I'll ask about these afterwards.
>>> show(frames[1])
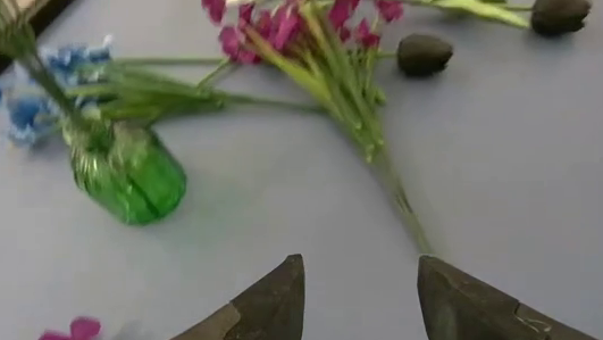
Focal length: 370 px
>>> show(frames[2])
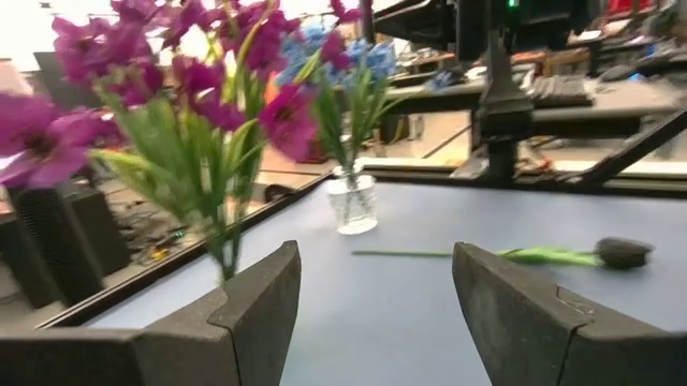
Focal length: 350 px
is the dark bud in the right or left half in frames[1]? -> right
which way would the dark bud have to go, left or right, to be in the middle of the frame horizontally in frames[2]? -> left
